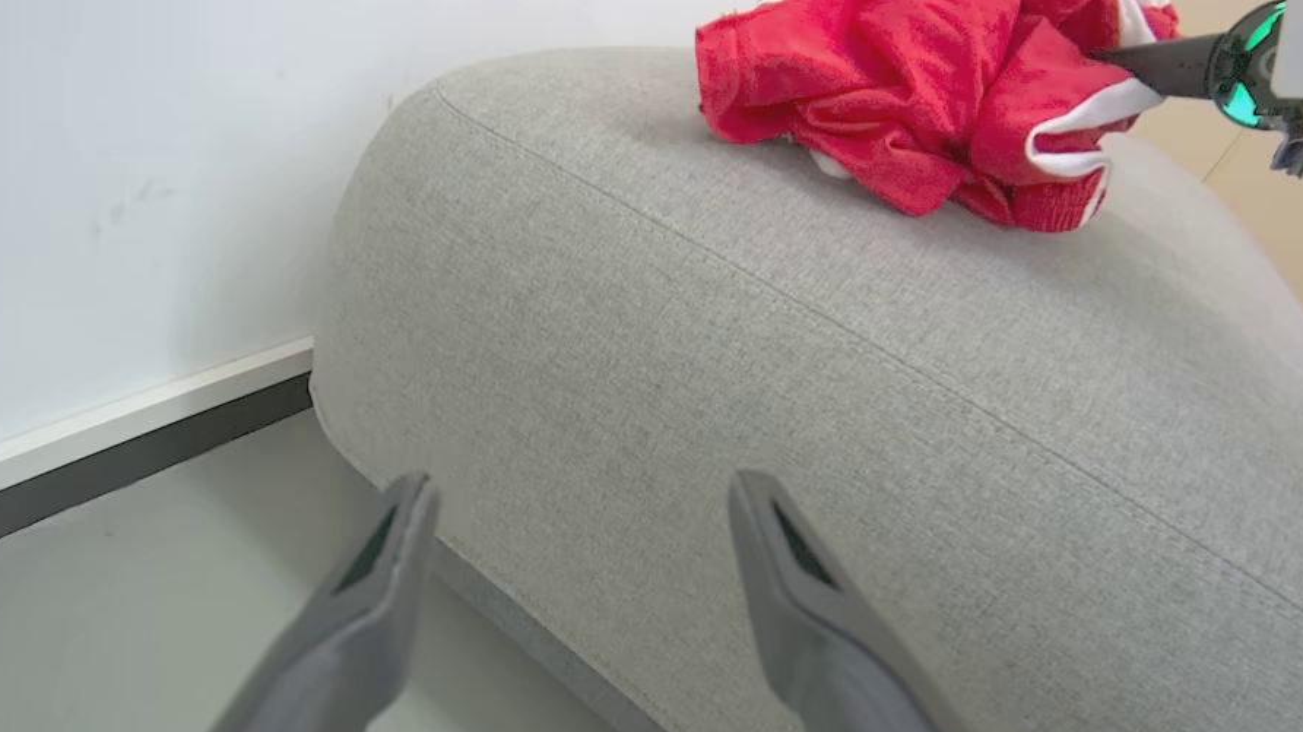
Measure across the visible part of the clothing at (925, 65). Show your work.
Actual size: about 16.3 cm
Edges: (699, 76), (1087, 58)
Apparent size = sqrt((1087 - 699)^2 + (76 - 58)^2) = 388 px
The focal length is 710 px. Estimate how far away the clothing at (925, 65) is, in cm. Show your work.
Distance = focal length * actual size / apparent size = 710 * 16.3 / 388 = 29.8 cm
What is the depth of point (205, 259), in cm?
47.0
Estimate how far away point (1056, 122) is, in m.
0.276
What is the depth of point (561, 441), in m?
0.333
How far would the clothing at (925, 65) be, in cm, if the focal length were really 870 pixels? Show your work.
Distance = focal length * actual size / apparent size = 870 * 16.3 / 388 = 36.5 cm
